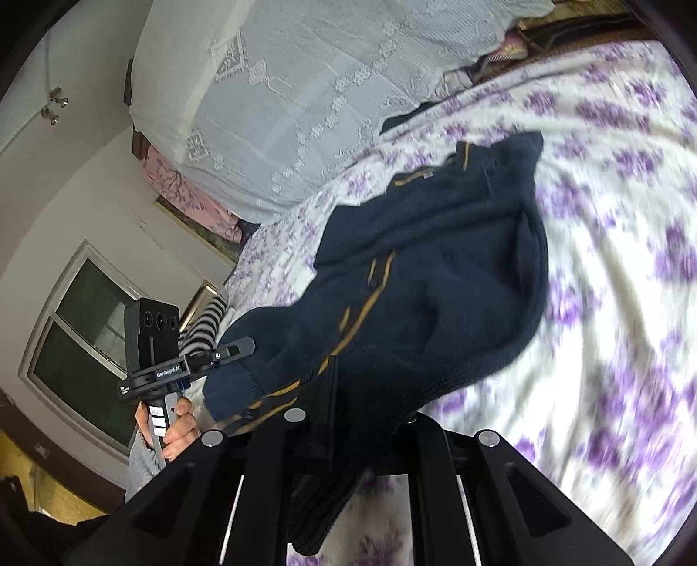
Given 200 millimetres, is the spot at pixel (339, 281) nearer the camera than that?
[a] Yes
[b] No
[b] No
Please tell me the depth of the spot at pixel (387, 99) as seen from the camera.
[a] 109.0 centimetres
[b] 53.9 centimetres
[b] 53.9 centimetres
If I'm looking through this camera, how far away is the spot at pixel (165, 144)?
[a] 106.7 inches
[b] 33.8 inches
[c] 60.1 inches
[b] 33.8 inches
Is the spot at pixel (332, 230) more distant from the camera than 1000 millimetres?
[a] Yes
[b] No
[b] No
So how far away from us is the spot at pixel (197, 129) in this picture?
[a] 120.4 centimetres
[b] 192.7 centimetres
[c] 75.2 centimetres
[c] 75.2 centimetres
